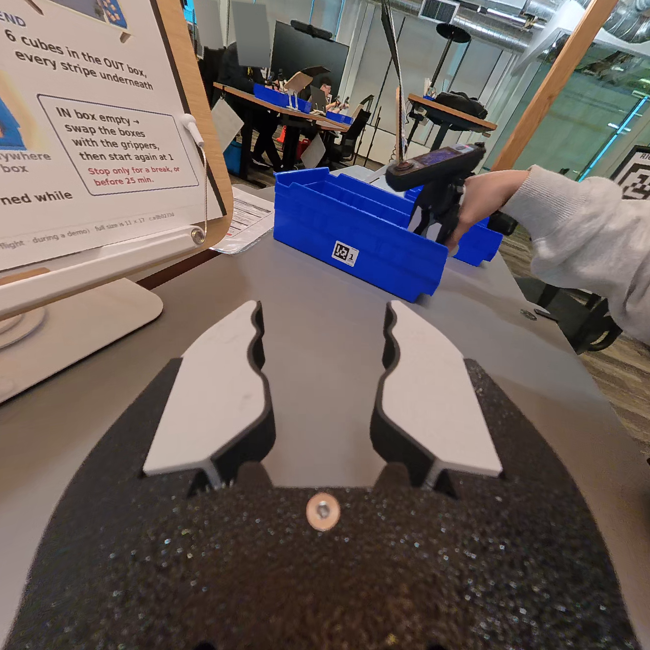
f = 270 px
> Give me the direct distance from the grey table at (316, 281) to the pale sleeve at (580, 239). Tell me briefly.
approx 13.4 inches
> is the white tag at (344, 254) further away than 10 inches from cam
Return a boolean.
True
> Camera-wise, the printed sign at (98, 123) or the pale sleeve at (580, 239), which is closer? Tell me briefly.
The printed sign is the nearer one.
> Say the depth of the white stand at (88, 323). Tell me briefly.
Looks like 9.4 inches.
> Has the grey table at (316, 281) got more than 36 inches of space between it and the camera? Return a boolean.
False
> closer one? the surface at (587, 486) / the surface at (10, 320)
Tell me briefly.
That's the surface at (10, 320).
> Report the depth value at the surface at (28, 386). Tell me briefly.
Around 7.3 inches.
